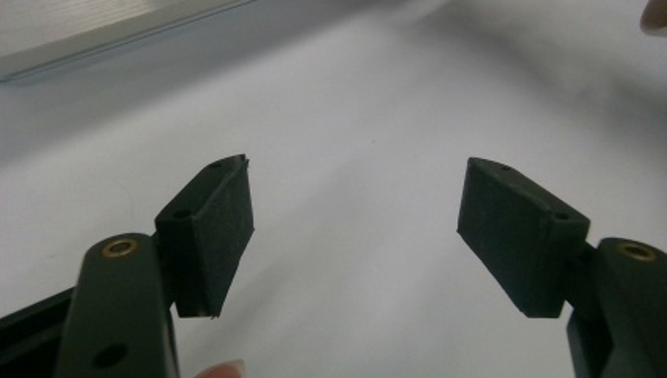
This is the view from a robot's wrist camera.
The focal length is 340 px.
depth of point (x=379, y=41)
9 inches.

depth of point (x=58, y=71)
7 inches.

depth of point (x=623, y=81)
11 inches.

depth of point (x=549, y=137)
9 inches.

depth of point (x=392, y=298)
6 inches.

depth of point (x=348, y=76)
8 inches.

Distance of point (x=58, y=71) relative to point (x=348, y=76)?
6 inches.

